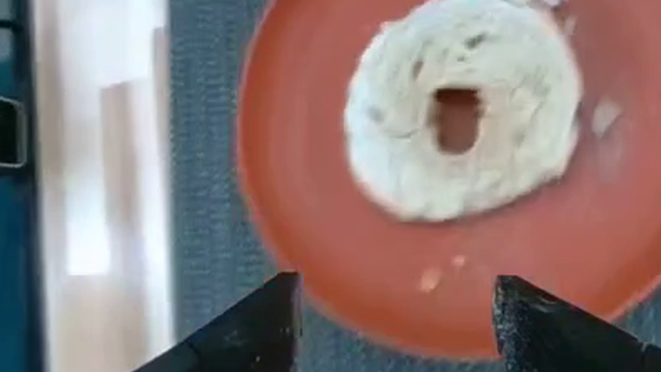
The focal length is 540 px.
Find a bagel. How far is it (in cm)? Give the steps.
Pixel: (461, 102)
Edges: (348, 160), (572, 48)
Span in pixels = √((572 - 348)² + (160 - 48)²) = 250 px
Actual span ≈ 10.0 cm
Distance from the camera = focal length × actual span / span in pixels = 540 × 10.0 / 250 = 21.6 cm
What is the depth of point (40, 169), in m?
0.347
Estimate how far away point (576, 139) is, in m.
0.214
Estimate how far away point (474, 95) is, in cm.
22.0
